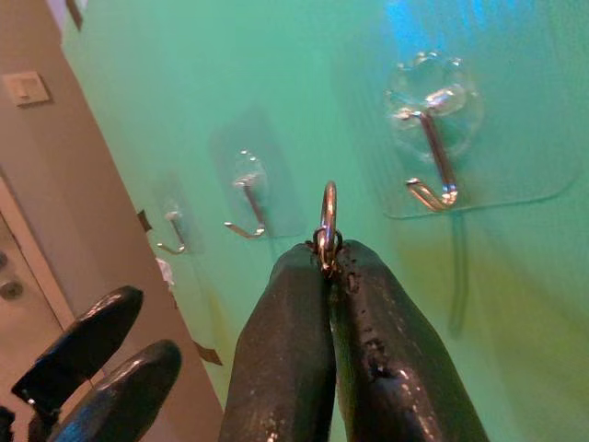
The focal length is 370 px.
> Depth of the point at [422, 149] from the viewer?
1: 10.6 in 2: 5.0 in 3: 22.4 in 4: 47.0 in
2
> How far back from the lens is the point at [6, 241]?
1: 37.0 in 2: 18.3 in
1
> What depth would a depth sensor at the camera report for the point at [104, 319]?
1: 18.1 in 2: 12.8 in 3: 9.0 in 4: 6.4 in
3
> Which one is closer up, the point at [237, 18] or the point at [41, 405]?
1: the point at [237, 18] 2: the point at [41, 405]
1
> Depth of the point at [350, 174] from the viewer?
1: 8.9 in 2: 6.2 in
2
